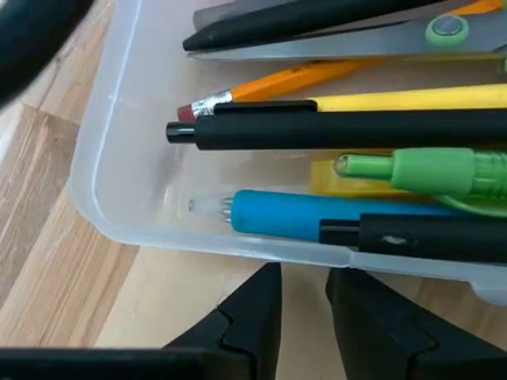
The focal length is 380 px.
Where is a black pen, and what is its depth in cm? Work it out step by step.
Pixel: (495, 240)
Opposite edges: (481, 262), (482, 219)
Apparent size = sqrt((482 - 481)^2 + (262 - 219)^2) = 43 px
True size ≈ 1.0 cm
Depth = focal length * true size / apparent size = 380 * 1.0 / 43 = 8.8 cm
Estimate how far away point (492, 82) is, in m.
0.108
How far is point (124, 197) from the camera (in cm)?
13.4
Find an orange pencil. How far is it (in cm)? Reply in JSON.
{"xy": [311, 74], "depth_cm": 12.0}
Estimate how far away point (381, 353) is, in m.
0.068
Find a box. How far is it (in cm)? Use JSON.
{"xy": [138, 176], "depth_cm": 13.5}
